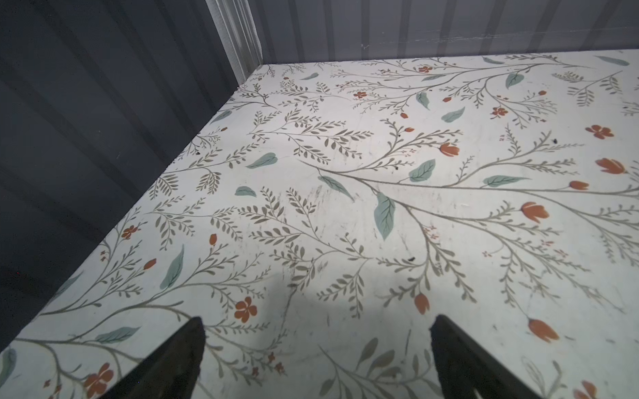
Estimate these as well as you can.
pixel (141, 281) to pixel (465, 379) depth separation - 0.095 m
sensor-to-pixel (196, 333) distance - 0.088 m
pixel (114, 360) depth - 0.140 m
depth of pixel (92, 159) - 0.227 m
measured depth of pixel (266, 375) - 0.124 m
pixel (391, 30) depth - 0.343 m
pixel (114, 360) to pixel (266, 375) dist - 0.099 m
